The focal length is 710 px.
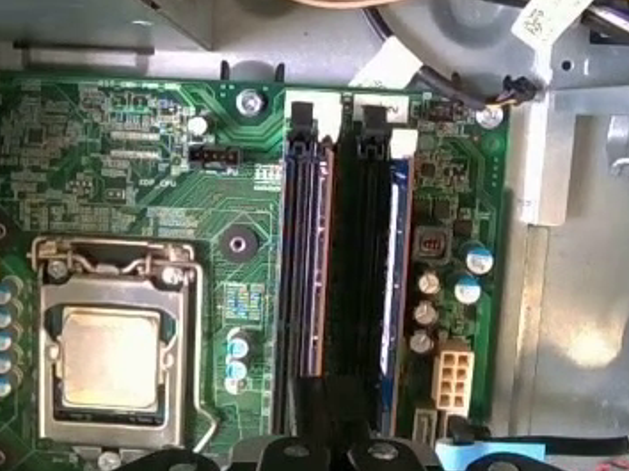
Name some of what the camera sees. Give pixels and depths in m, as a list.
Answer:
- processor socket [118, 359]: 0.216 m
- green motherboard [144, 160]: 0.211 m

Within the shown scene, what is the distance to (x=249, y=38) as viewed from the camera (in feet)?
0.705

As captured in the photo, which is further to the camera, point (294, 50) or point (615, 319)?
point (615, 319)

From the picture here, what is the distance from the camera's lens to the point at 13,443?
0.225 meters

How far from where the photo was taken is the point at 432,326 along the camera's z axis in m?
0.217

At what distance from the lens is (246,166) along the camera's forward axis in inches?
8.38

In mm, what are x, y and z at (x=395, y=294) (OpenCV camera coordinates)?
(22, 16, 198)

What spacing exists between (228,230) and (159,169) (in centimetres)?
2.8

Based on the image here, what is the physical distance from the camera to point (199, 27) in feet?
0.605

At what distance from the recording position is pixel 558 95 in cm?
21.0

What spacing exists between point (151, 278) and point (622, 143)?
146 mm

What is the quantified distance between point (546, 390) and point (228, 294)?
115mm

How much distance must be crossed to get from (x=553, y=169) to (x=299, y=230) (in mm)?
82

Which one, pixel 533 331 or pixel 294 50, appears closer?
pixel 294 50

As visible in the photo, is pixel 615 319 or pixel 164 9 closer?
pixel 164 9

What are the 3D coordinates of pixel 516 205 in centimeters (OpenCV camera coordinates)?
(6.4, -1.0, 22.8)

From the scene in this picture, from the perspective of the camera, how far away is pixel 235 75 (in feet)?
0.709

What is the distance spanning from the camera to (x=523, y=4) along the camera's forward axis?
20.3cm
